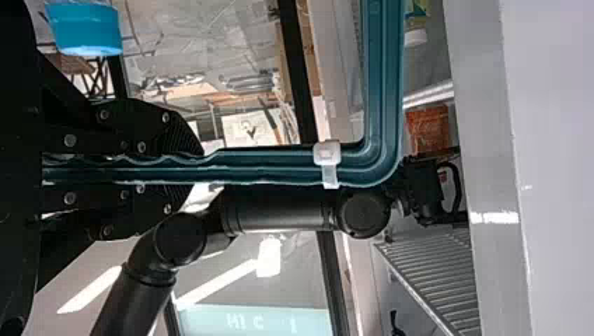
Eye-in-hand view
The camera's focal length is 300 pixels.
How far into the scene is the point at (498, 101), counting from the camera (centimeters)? 14.5 cm
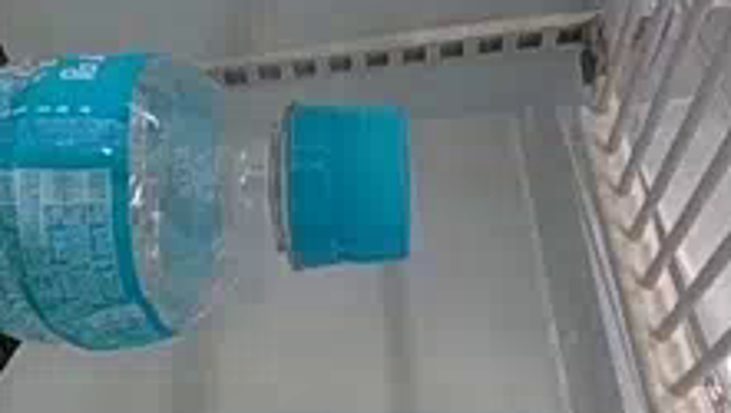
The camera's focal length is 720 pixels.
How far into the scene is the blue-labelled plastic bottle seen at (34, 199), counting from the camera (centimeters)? 10.0 cm
